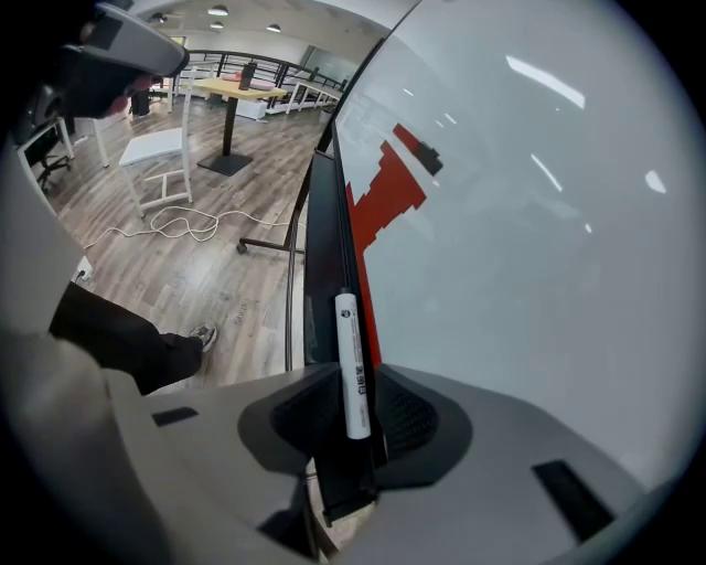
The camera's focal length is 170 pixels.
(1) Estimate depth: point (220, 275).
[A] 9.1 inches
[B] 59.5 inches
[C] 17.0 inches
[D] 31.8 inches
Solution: D
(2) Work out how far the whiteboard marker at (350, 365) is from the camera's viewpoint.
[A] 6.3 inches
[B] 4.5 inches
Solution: B
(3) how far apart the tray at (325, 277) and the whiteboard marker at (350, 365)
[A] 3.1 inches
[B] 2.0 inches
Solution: A
